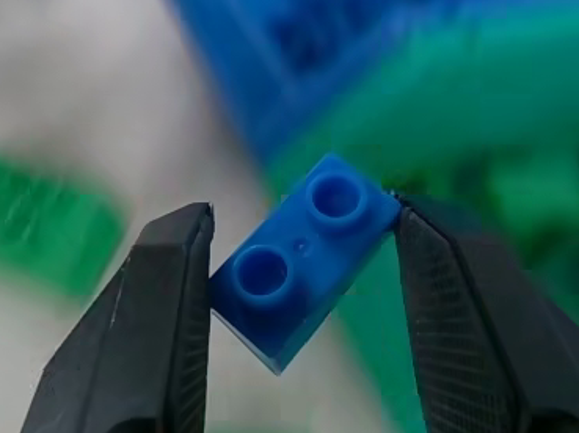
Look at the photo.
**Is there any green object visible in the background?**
Yes, there are green objects visible in the background.

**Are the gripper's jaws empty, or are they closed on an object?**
Closed on an object

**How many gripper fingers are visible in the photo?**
Two fingers

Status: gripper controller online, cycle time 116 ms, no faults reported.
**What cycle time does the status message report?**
The reported cycle time is 116 ms.

